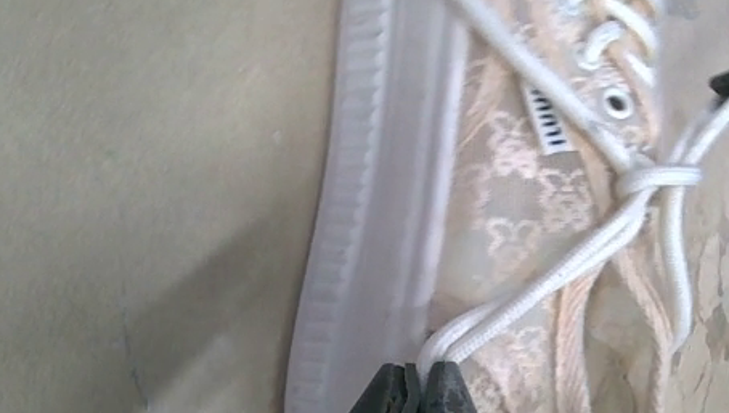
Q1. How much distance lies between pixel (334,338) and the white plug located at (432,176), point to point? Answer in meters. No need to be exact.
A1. I don't see the white plug anywhere in the frame.

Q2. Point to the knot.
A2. (644,175)

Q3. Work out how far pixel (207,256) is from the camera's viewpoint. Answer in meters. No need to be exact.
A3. about 0.17 metres

